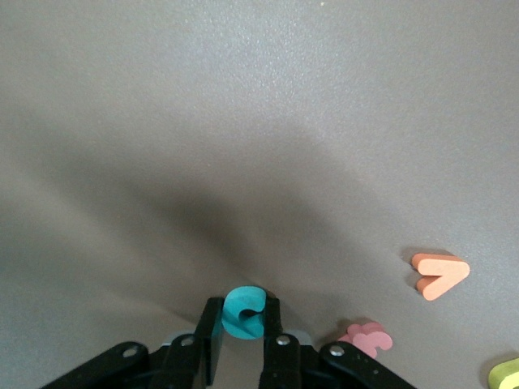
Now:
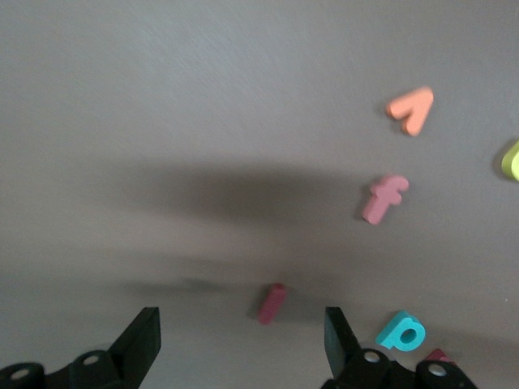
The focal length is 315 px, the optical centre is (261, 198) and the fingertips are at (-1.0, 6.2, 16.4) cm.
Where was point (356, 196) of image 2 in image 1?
[331, 324]
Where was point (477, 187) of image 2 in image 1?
[453, 381]
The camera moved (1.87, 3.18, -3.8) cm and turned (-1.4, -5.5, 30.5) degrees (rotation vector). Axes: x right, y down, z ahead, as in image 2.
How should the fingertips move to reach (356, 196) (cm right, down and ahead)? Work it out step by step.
Match in image 1: (331, 324)
Lens distortion: small
With the camera's turn undone = (331, 324) rotated by (1.4, 5.5, -30.5) degrees = (416, 258)
Parallax in y = 258 - 196 = 62 px
Pixels from centre = 258 - 198 = 60 px
Depth = (focal length * move down - pixels from centre * move ahead) / parallax = (315 * 3.18 - 60 * (-3.8)) / 62 = (1001.7 - (-228)) / 62 = 1229.7 / 62 = 19.8 cm
Right of the camera = (x - centre x) * depth / focal length = (356 - 261) * 19.8 / 315 = 6.0 cm
Down from the camera = (y - centre y) * depth / focal length = (196 - 198) * 19.8 / 315 = -0.1 cm
Offset = (right, down, depth) - fingertips = (6.0, -0.1, 19.8) - (-1.0, 6.2, 16.4) = (7.0, -6.3, 3.4) cm
Would the fingertips close on that exact spot? no
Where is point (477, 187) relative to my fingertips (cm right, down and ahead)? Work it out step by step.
Match in image 1: (453, 381)
Lens distortion: small
With the camera's turn undone = (453, 381) rotated by (1.4, 5.5, -30.5) degrees = (565, 247)
Parallax in x = 565 - 477 = 88 px
Pixels from centre = 565 - 261 = 304 px
Depth = (focal length * move right - pixels from centre * move ahead) / parallax = (315 * 1.87 - 304 * (-3.8)) / 88 = (589.05 - (-1155.2)) / 88 = 1744.25 / 88 = 19.8 cm
Right of the camera: about 13.7 cm
Down from the camera: about -0.7 cm
Offset = (right, down, depth) - fingertips = (13.7, -0.7, 19.8) - (-1.0, 6.2, 16.4) = (14.7, -6.9, 3.4) cm
Would the fingertips close on that exact spot? no
